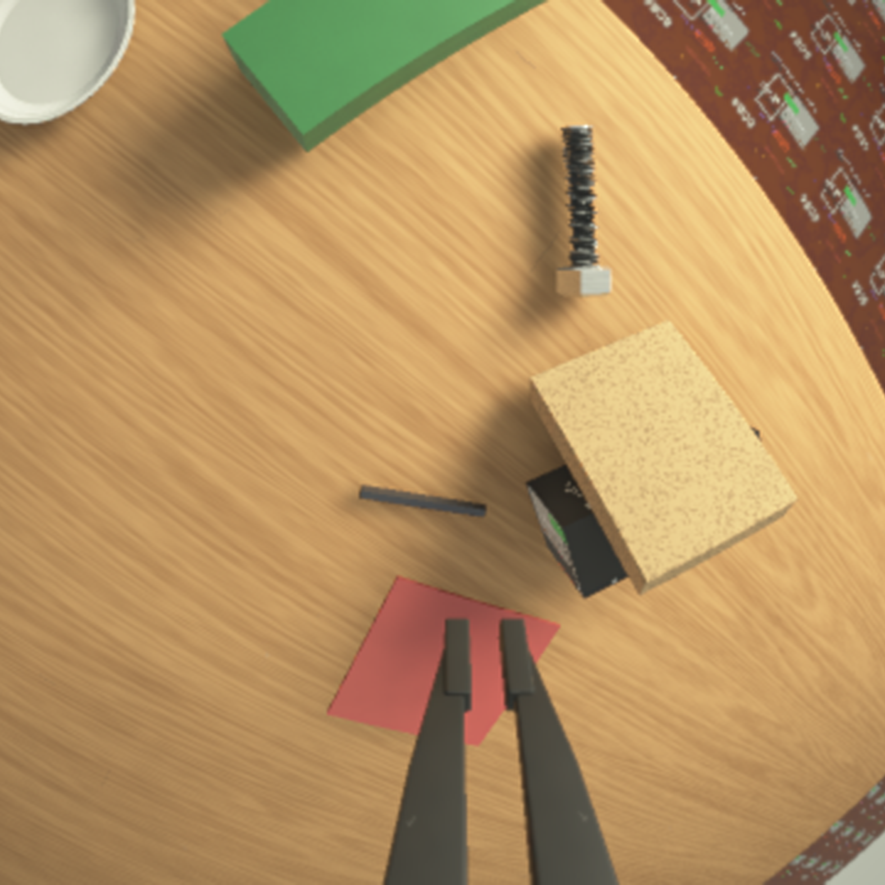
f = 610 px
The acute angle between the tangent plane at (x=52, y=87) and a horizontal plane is 1 degree.
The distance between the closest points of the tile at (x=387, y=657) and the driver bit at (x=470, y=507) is 3 centimetres.
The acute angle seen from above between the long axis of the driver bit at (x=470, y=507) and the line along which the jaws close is 14 degrees.
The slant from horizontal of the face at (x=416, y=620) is 0 degrees.
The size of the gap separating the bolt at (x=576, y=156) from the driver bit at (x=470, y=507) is 9 centimetres.
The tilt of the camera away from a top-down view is 22 degrees.
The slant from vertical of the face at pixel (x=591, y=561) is 90 degrees.
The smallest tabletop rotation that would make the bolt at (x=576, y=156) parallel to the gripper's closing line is 86 degrees.
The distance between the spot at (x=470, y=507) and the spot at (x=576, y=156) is 14 centimetres.
